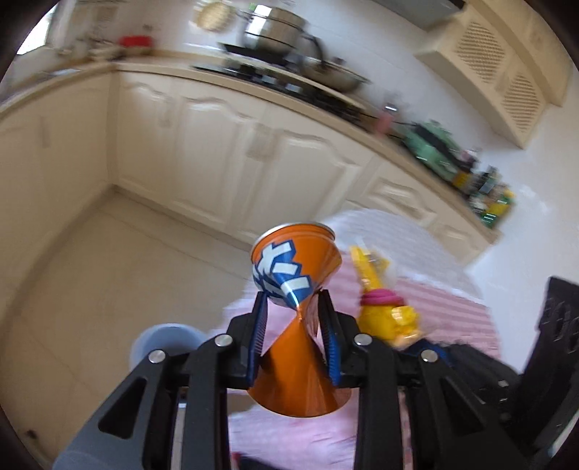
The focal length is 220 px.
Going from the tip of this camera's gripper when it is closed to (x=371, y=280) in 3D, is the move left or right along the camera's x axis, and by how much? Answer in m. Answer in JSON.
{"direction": "right", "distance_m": 0.056}

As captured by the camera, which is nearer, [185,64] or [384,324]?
[384,324]

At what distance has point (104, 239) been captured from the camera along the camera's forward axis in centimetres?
82.5

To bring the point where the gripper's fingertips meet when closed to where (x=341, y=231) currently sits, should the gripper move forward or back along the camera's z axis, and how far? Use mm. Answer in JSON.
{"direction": "forward", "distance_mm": 215}

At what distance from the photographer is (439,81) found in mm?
801

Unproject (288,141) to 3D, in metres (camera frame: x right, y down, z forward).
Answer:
(-0.011, -0.353, 0.724)

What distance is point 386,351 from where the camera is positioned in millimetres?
70

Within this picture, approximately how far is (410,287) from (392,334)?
0.823 ft

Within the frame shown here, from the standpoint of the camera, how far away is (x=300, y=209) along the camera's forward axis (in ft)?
2.973

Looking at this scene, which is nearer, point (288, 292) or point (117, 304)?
point (288, 292)

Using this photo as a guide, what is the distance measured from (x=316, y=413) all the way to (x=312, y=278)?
0.066m

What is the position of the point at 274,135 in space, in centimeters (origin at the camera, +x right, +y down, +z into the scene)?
(-6.1, -37.5, 71.5)

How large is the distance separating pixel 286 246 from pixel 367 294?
0.065 metres

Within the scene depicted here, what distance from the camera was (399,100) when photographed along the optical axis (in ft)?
3.104

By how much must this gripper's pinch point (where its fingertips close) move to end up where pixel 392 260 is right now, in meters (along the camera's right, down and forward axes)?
(0.173, -0.003, 0.224)

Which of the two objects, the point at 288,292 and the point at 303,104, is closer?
the point at 288,292

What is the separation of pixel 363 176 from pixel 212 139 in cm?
58.8

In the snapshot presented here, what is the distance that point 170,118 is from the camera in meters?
0.700

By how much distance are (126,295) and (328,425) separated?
933 millimetres

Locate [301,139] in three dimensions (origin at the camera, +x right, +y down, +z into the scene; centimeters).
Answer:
(3.3, -35.5, 71.1)

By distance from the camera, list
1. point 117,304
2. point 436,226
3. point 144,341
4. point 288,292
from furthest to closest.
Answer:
point 436,226, point 117,304, point 144,341, point 288,292

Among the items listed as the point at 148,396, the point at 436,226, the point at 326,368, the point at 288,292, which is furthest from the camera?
the point at 436,226

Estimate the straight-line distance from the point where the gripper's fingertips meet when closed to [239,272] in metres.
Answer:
0.968

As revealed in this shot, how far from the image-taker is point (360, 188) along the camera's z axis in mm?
797

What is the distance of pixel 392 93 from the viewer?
932 millimetres

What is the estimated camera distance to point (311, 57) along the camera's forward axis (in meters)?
0.626
